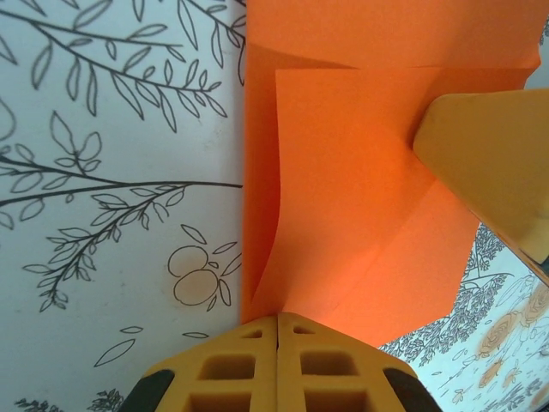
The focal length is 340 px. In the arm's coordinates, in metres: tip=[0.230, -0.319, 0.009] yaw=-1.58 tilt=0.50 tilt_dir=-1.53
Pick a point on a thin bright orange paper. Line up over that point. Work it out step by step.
Thin bright orange paper: at (357, 240)
Spot straight below the gripper: (275, 328)
Offset right in the picture ~ 0.026 m
Offset up in the picture ~ 0.021 m
Picture right, in the arm's axes = (cos(yaw), sin(yaw)) = (cos(-1.58), sin(-1.58)) = (-0.009, -1.000)
Picture up, in the arm's axes = (-sin(yaw), cos(yaw)) = (1.000, -0.009)
Move = offset right * picture right + offset up * picture up = 0.026 * (-0.009, -1.000) + 0.021 * (1.000, -0.009) = (0.021, -0.026) m
New position = tip + move = (0.230, -0.319) + (0.021, -0.026) = (0.251, -0.345) m
Length of the move = sqrt(0.021**2 + (-0.026)**2) = 0.033 m
Lined up before moving (within 0.02 m)? 0.033 >= 0.02, so no
